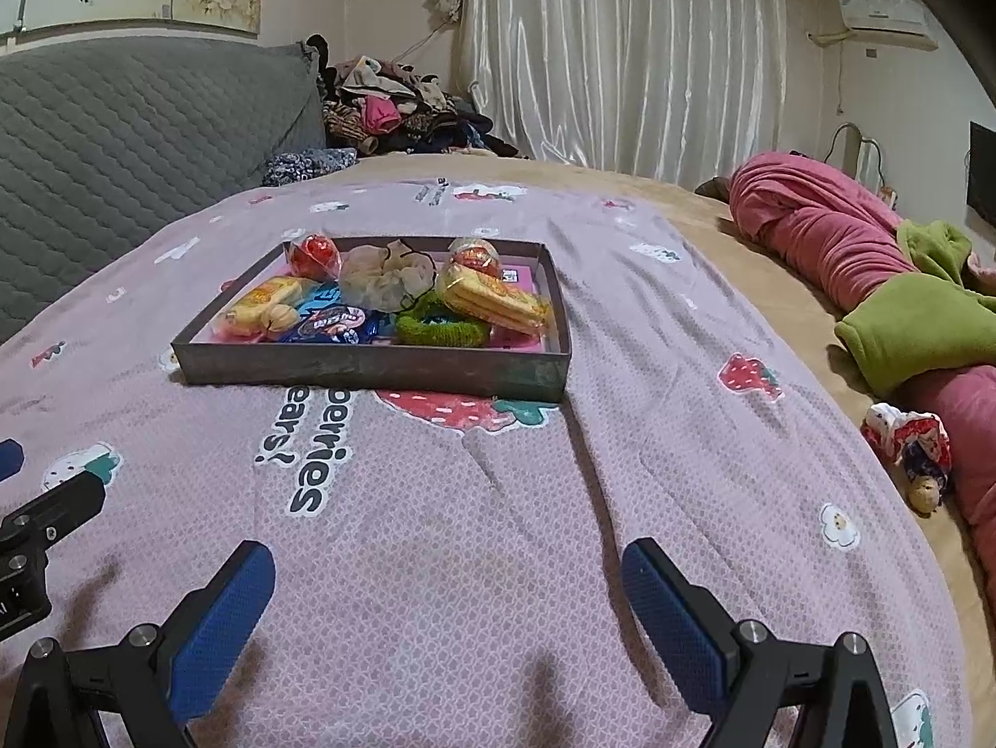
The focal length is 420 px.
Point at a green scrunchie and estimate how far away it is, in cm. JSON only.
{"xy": [463, 333], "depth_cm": 29.4}
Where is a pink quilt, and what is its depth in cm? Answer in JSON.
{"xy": [448, 661], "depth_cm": 13.5}
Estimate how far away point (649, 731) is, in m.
0.111
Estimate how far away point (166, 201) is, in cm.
71.1
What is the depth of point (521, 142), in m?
2.026
